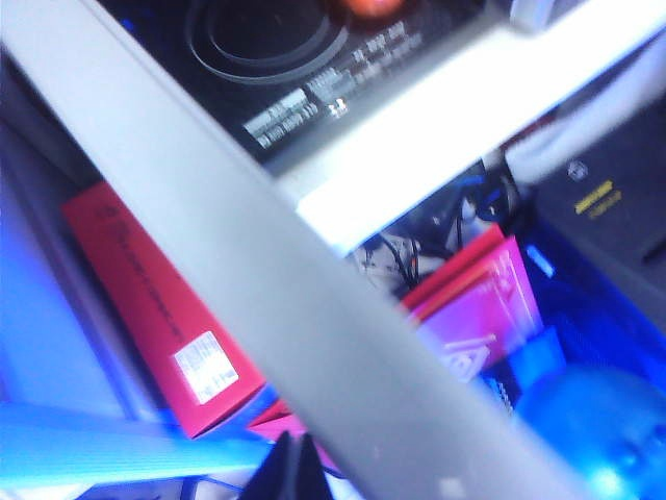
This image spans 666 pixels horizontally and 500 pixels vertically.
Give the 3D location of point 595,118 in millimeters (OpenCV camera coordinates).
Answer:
(354, -185, 662)

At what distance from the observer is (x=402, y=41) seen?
41.9cm

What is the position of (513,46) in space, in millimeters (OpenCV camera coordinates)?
(154, -184, 427)

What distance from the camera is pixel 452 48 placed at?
42.2 centimetres

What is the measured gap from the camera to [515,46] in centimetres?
42.7

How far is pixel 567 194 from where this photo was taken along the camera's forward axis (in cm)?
64.7

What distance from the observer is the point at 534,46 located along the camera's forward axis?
0.427 meters

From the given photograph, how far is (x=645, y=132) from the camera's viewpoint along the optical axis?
2.206ft

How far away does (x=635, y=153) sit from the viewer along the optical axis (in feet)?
2.170

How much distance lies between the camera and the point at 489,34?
0.425 meters

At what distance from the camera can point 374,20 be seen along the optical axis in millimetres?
422
